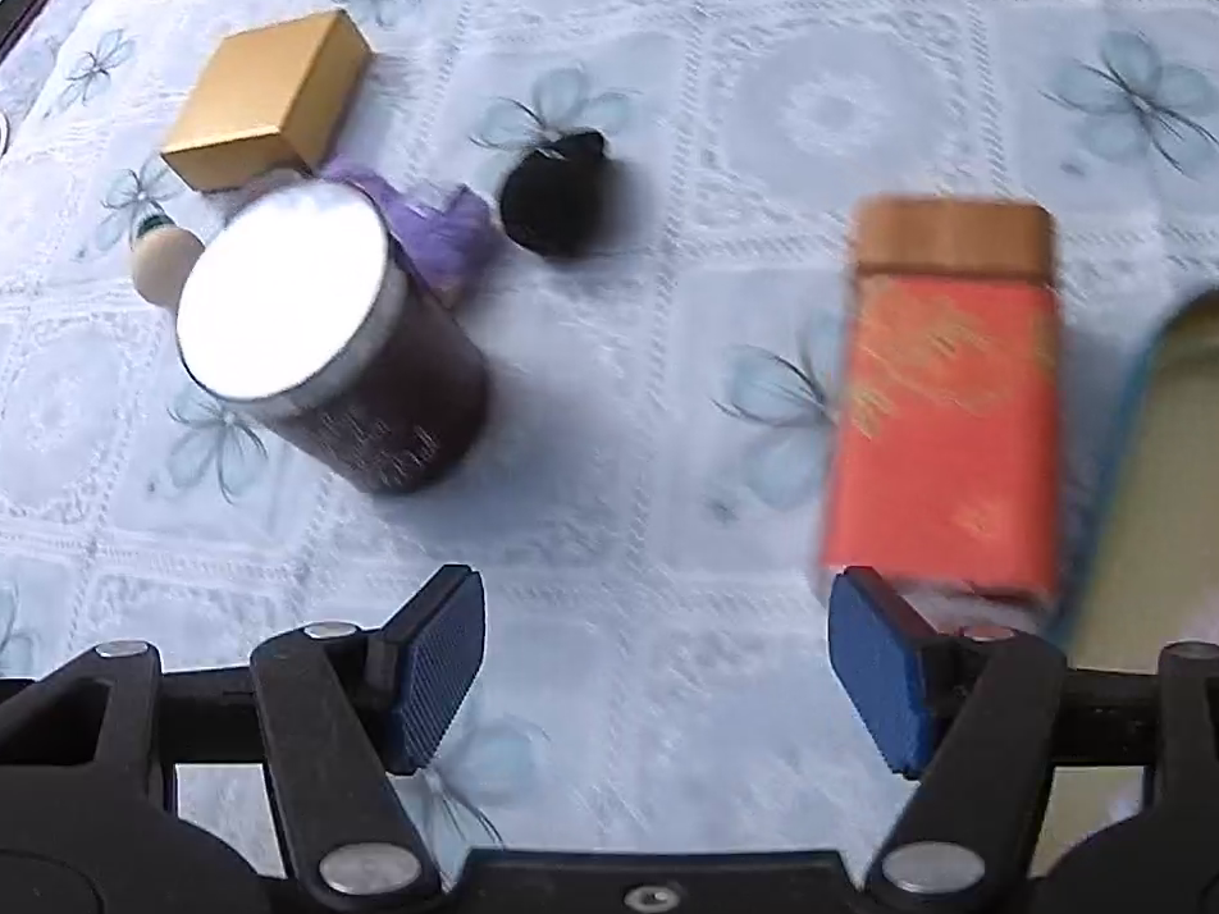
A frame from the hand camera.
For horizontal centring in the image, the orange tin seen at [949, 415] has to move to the left.
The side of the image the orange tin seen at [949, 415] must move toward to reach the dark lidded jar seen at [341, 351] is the left.
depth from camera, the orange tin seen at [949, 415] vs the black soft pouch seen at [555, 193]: closer
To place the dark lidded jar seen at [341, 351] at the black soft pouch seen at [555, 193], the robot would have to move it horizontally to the right in the image.
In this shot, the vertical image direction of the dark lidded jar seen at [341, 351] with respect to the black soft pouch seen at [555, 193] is down.
